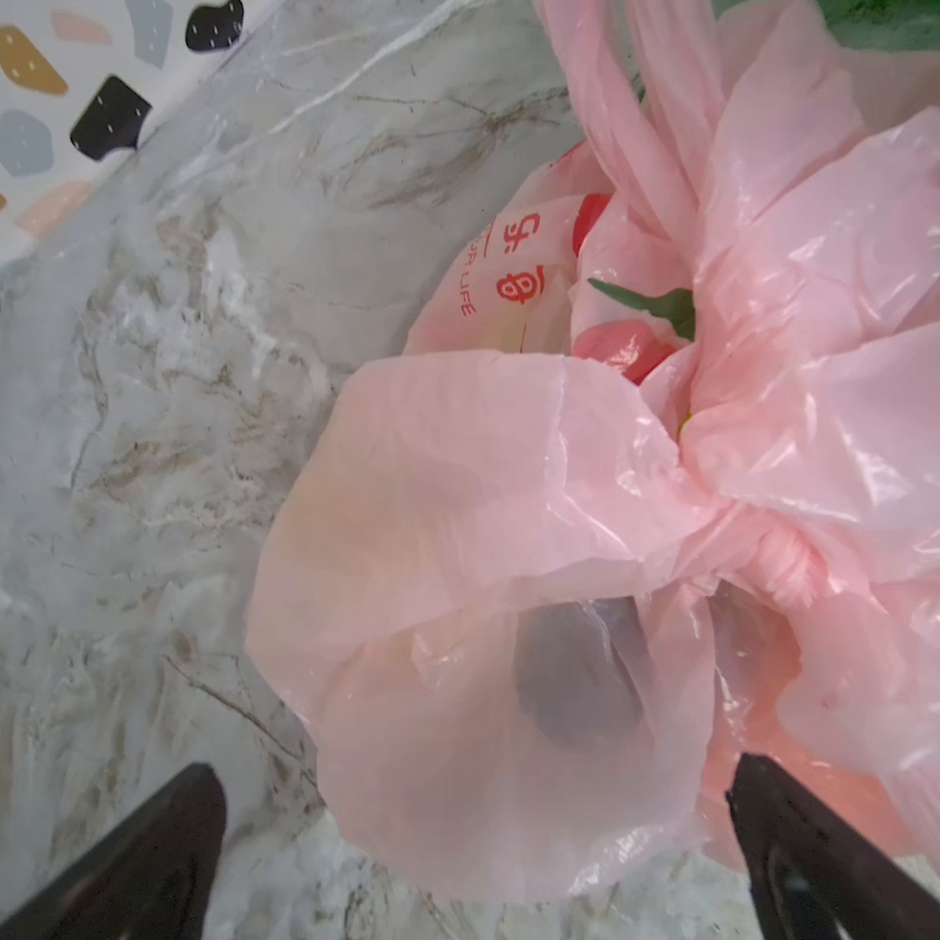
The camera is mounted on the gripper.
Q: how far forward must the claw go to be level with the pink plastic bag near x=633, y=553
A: 3 cm.
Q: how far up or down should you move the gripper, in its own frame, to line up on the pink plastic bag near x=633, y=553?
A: Up: 3 cm.
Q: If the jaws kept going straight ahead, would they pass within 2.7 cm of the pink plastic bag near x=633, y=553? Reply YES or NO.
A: NO.
